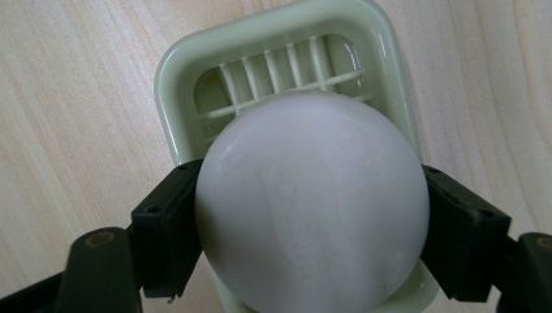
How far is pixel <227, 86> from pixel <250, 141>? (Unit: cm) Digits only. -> 5.2
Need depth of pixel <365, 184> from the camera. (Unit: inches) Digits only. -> 2.7
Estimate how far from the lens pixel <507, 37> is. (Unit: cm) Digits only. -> 11.8
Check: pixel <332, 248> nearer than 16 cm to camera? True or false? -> True
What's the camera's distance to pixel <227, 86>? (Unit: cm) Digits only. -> 11.2
